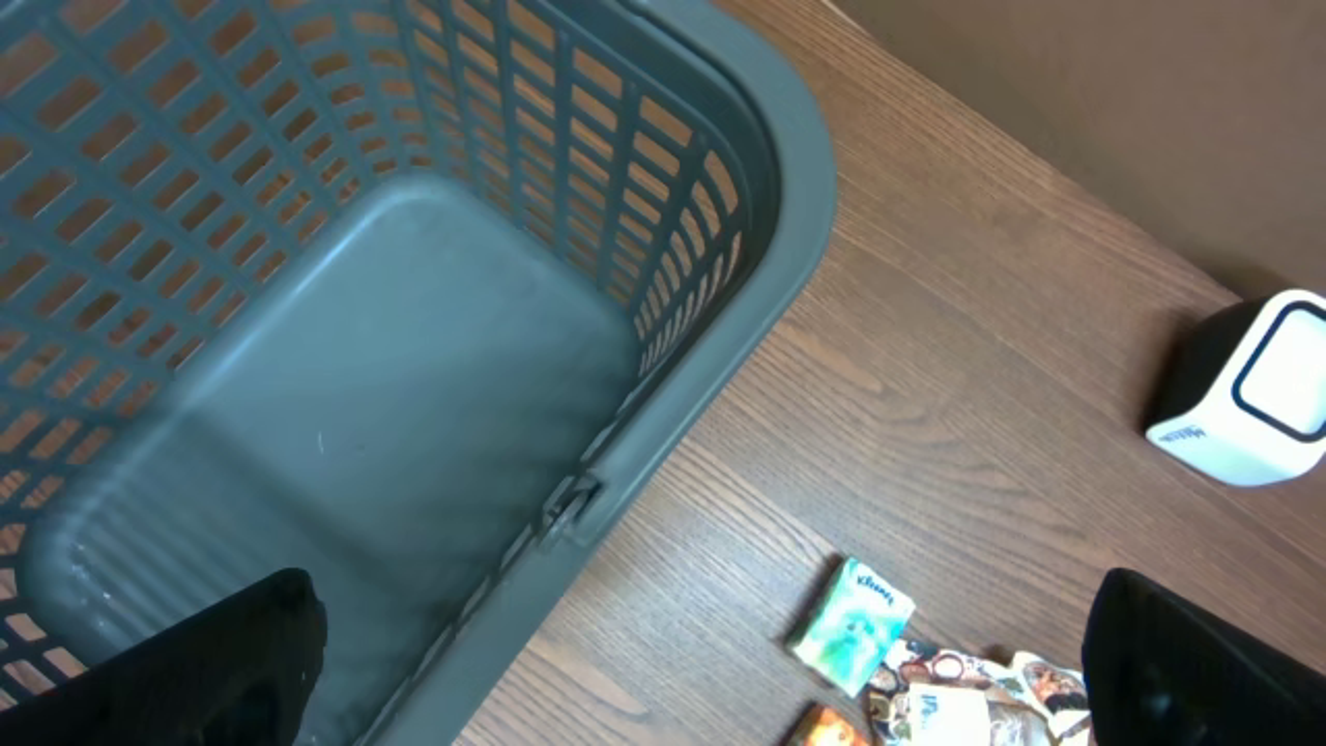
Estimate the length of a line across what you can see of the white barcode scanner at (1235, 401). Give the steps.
True size ≈ 13.2 cm
Edge pixels: (1235, 305), (1235, 483)
Size in pixels = 483 − 305 = 178 px
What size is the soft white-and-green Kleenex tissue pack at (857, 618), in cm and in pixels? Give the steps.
True size ≈ 7.4 cm
Edge pixels: (818, 672), (884, 582)
Size in pixels = √((884 − 818)² + (672 − 582)²) = 112 px
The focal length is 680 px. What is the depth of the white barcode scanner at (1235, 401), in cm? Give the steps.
Depth = focal length × true size / size in pixels = 680 × 13.2 / 178 = 50.4 cm
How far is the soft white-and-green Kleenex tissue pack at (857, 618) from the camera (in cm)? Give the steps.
Depth = focal length × true size / size in pixels = 680 × 7.4 / 112 = 44.9 cm
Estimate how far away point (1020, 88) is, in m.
0.54
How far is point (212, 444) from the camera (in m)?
0.42
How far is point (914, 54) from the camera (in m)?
0.58
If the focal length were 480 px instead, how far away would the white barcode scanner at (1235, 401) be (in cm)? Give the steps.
Depth = focal length × true size / size in pixels = 480 × 13.2 / 178 = 35.6 cm
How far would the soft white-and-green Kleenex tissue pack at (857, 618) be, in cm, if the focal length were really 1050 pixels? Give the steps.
Depth = focal length × true size / size in pixels = 1050 × 7.4 / 112 = 69.4 cm
